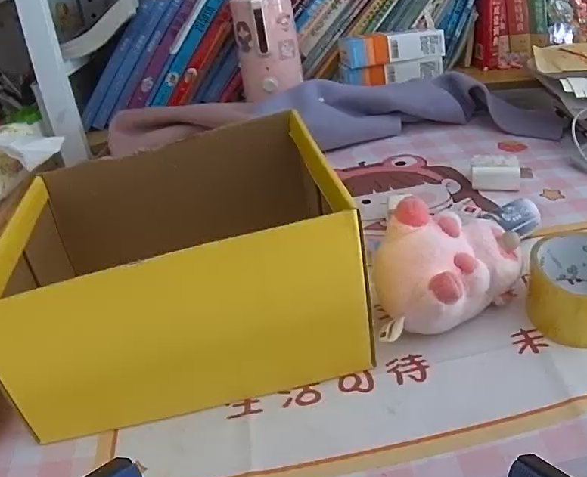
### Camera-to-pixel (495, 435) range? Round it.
30 centimeters from the camera.

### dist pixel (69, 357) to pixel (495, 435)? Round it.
The distance is about 25 centimeters.

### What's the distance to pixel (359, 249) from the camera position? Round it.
About 31 centimeters from the camera.

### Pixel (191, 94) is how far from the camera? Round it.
Close to 83 centimeters.

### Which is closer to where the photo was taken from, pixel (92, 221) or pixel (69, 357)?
pixel (69, 357)

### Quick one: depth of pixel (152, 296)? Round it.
Looks like 30 centimeters.

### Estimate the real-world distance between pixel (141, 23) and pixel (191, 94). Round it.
Straight line: 14 centimeters.

